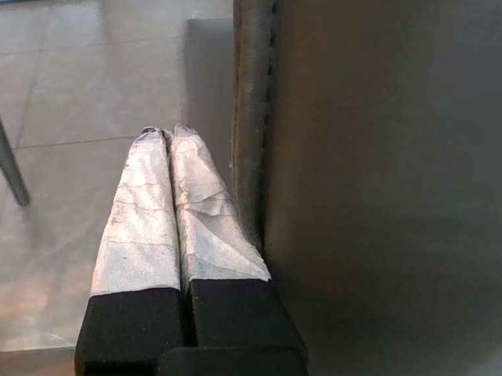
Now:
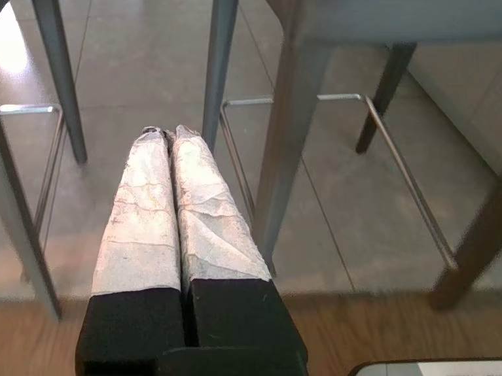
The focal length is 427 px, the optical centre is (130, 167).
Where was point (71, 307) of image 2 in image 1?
[4, 362]
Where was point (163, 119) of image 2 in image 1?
[108, 154]
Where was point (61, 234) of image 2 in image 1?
[0, 282]
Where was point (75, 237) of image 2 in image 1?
[13, 284]
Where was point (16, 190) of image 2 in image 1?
out of view
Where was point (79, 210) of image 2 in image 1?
[19, 255]
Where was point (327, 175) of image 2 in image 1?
hidden
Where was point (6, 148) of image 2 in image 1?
out of view
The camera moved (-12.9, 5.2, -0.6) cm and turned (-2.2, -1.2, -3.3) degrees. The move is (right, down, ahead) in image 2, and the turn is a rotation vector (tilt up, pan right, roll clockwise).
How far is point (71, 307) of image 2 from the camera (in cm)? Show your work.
In image 1: (4, 362)
Lens distortion: small
Corrected for the turn = (4, 362) rotated by (2.2, 1.2, 3.3) degrees = (5, 334)
Shift in x = 5 - 71 = -66 px
Pixels from centre = 5 - 130 = -125 px
Depth = (focal length × move right - pixels from centre × move ahead) / shift = (427 × (-12.9) - (-125) × (-0.6)) / (-66) = (-5508.3 - 75) / (-66) = -5583.3 / (-66) = 84.6 cm
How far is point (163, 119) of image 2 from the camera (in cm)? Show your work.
In image 1: (108, 154)
Lens distortion: small
Corrected for the turn = (108, 154) rotated by (2.2, 1.2, 3.3) degrees = (118, 137)
Shift in x = 118 - 163 = -45 px
Pixels from centre = 118 - 130 = -12 px
Depth = (focal length × move right - pixels from centre × move ahead) / shift = (427 × (-12.9) - (-12) × (-0.6)) / (-45) = (-5508.3 - 7.2) / (-45) = -5515.5 / (-45) = 122.6 cm
